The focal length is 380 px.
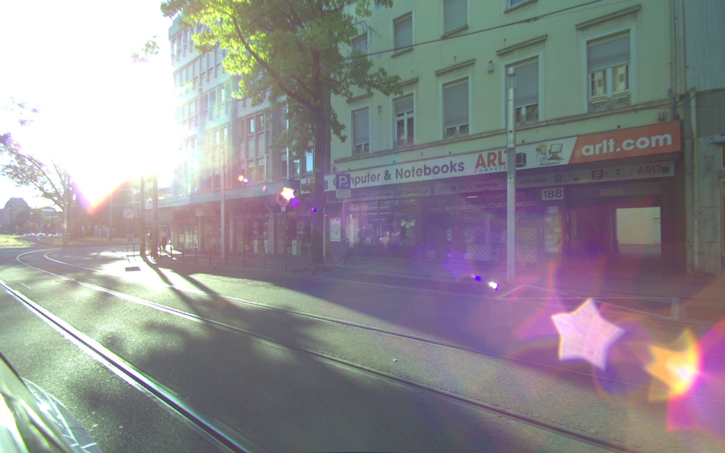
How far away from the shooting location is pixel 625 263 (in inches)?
491

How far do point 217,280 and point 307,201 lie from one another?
36.8ft

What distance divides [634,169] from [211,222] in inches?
1049

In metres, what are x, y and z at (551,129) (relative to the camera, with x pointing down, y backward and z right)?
(-3.14, -12.75, 6.57)

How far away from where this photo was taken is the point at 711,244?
400 inches

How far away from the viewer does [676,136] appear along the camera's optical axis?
30.2 feet

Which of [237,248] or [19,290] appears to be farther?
[237,248]

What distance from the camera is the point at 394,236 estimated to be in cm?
1709

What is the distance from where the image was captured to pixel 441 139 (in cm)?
1550

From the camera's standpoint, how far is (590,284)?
899 cm

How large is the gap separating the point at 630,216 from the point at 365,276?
29243 millimetres

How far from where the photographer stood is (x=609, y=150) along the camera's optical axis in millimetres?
10105

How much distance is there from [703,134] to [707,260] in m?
3.32

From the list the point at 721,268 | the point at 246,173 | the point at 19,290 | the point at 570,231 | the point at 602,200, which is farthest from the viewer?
the point at 246,173

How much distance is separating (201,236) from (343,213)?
15453 millimetres

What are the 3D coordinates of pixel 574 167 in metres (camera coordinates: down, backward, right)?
(-1.82, -12.22, 7.06)

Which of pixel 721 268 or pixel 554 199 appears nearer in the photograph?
pixel 721 268

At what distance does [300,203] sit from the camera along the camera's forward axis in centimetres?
2141

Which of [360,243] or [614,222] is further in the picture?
[614,222]

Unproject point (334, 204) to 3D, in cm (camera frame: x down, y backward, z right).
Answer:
(-103, -1955, -115)

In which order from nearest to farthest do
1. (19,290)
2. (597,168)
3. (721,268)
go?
1. (19,290)
2. (721,268)
3. (597,168)

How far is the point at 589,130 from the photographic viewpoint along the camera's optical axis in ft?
34.1

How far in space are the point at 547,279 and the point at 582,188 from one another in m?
4.32
